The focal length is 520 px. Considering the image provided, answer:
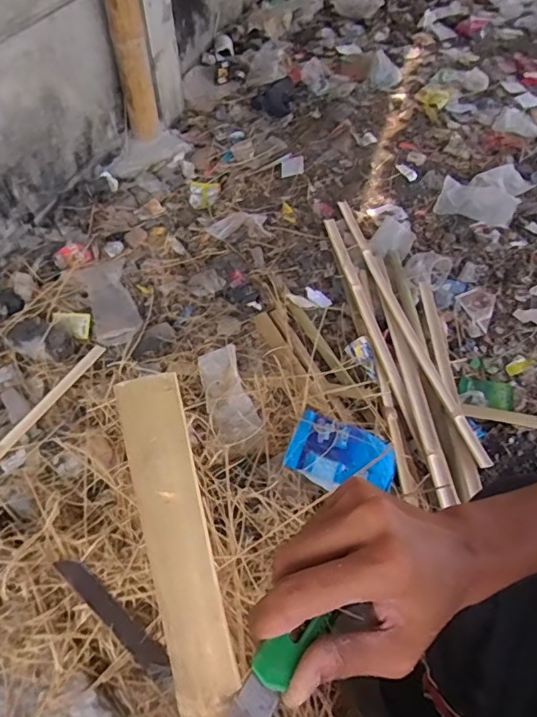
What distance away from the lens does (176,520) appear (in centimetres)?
23.5

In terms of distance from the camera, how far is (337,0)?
2219mm

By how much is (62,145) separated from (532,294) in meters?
1.274

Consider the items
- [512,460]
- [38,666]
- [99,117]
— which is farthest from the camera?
[99,117]

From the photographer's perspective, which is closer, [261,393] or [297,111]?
[261,393]

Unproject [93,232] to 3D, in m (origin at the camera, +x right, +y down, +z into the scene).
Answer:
(-0.465, -0.336, 1.418)

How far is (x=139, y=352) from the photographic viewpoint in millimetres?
1197

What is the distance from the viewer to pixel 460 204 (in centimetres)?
140.8

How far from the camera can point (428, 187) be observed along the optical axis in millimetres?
1477

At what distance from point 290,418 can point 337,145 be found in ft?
3.290

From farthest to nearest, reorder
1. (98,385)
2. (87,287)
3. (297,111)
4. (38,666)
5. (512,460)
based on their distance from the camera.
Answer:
(297,111) > (87,287) > (98,385) > (512,460) > (38,666)

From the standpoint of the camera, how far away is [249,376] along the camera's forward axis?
3.564ft

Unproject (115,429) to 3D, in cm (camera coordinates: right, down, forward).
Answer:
(-28.2, 13.2, 97.9)

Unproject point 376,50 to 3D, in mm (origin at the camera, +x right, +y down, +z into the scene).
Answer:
(408, -1160, 1939)

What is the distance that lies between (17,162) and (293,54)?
48.46 inches

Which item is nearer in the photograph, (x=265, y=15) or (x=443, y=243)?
(x=443, y=243)

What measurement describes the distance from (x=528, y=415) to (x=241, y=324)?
0.646 metres

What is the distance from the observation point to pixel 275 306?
122.8 centimetres

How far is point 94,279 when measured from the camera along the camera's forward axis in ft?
4.176

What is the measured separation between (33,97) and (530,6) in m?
2.034

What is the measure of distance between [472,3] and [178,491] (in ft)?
8.573

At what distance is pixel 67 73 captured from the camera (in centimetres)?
138.5
